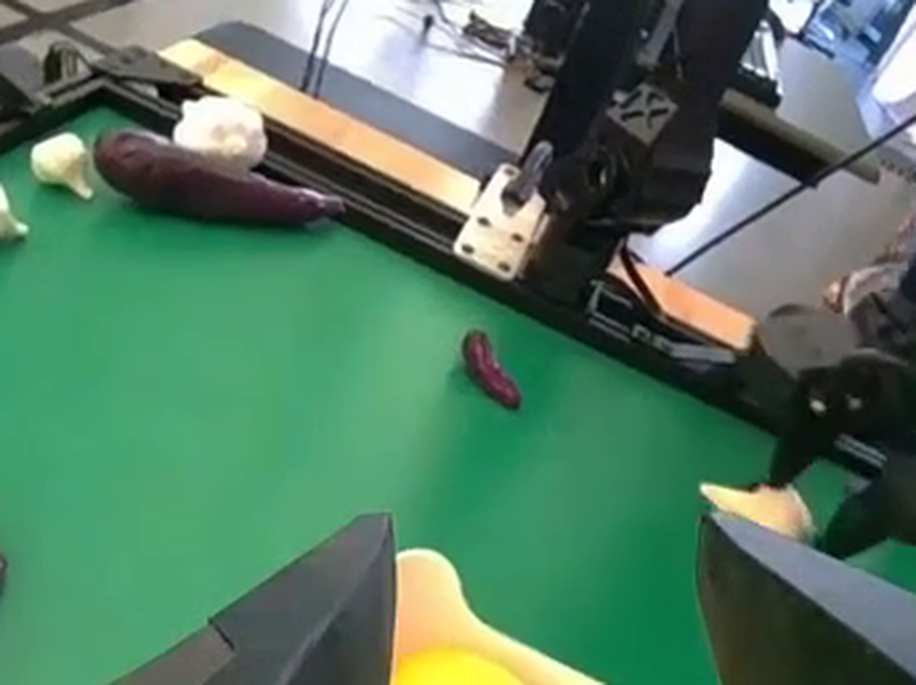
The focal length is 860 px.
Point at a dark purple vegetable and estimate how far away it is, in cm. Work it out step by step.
Pixel: (147, 168)
Edge pixels: (95, 152), (306, 224)
Size in pixels = sqrt((306 - 95)^2 + (224 - 152)^2) = 223 px
True size: about 14.1 cm
Depth = focal length * true size / size in pixels = 860 * 14.1 / 223 = 54.4 cm
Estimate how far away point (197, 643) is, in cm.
7.1
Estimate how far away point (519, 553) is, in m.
0.463
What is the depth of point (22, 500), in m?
0.373
